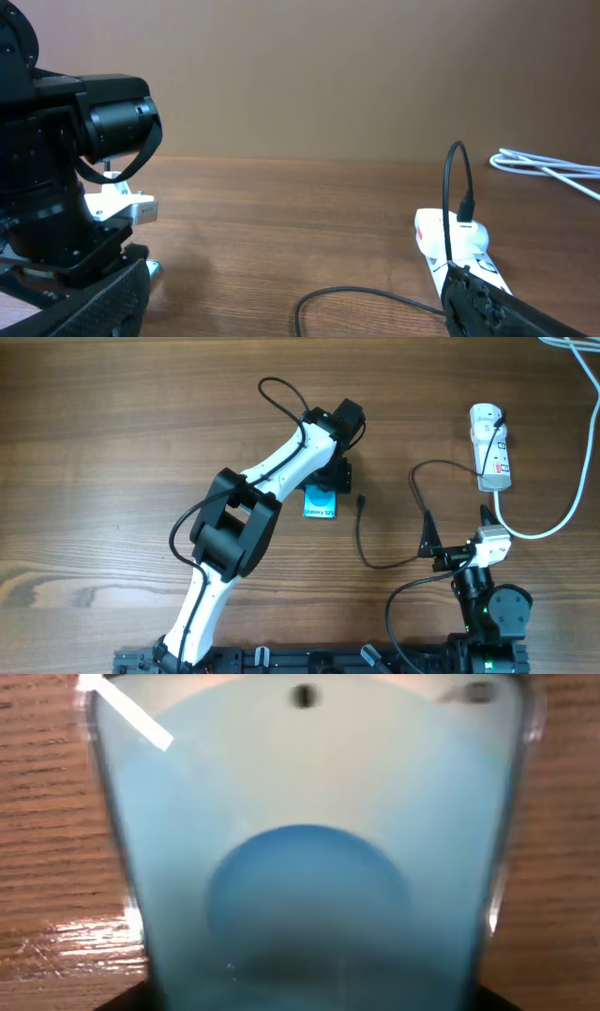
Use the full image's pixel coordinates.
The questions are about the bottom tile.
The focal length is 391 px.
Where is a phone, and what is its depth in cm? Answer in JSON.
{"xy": [311, 865], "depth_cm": 7.2}
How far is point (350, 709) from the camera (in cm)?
6.1
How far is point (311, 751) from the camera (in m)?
0.064
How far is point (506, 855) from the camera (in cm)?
8.1
